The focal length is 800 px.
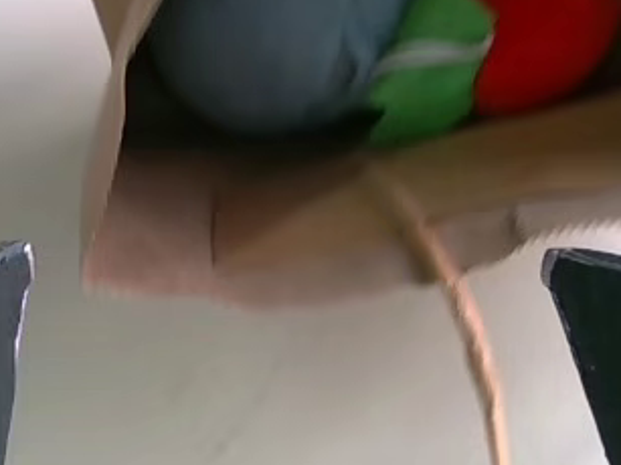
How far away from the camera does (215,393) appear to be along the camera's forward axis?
0.192 meters

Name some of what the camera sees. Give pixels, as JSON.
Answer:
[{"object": "red chili", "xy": [557, 9]}]

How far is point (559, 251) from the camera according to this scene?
0.364 ft

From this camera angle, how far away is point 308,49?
0.169m

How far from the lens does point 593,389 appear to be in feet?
0.331

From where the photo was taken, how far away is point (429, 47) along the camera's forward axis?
0.580 feet

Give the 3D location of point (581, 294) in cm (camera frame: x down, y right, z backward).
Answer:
(0.8, 3.4, -10.4)

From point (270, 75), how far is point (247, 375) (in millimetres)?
72

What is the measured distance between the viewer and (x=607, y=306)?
0.319 ft

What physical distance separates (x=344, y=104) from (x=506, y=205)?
0.149 ft

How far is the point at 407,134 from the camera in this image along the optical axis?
0.602 feet

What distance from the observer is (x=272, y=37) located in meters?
0.166

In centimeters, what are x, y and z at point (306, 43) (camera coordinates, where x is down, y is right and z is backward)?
(-4.0, -0.1, -16.8)
